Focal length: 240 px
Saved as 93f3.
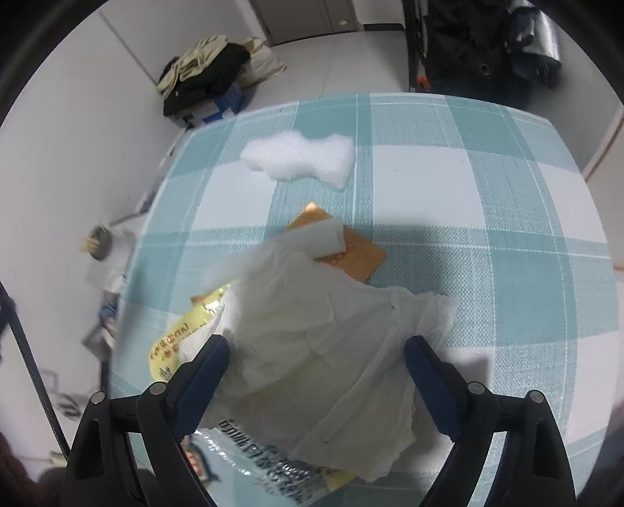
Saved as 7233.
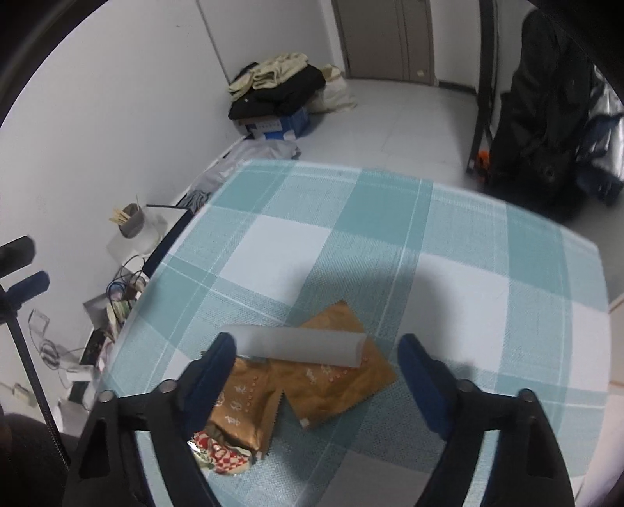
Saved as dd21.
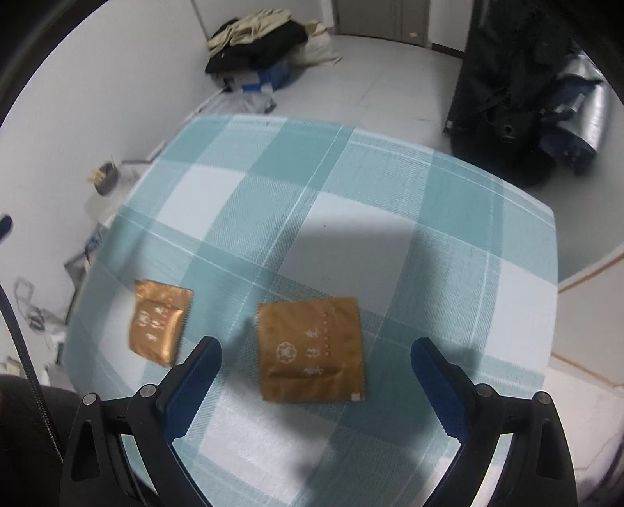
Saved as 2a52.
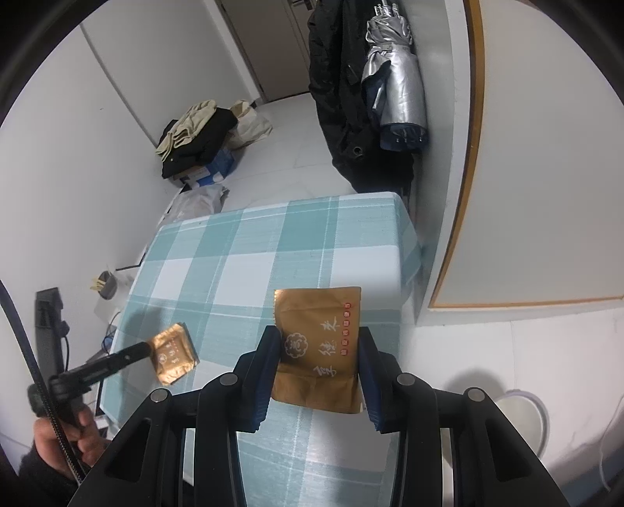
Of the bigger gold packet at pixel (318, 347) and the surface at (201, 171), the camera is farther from the surface at (201, 171).
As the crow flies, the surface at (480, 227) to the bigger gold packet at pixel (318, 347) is 260 millimetres.
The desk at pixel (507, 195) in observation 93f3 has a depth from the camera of 119 millimetres.
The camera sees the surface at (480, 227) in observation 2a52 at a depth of 248 millimetres.
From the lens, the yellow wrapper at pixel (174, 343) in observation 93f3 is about 108 millimetres away.
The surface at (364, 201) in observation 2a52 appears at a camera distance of 277 millimetres.
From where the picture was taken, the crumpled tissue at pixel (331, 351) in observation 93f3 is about 104 millimetres away.
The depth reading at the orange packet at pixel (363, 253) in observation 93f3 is 132 millimetres.
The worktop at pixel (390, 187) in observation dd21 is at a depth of 163 millimetres.
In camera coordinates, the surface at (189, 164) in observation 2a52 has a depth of 1011 millimetres.
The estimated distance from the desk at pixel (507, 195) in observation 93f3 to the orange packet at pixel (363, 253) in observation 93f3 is 112 millimetres.
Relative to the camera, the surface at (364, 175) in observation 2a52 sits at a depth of 382 millimetres.
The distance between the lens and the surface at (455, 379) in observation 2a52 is 479 millimetres.
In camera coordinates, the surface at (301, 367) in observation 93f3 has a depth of 103 millimetres.
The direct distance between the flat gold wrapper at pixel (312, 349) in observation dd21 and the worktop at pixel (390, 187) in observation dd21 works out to 124 millimetres.
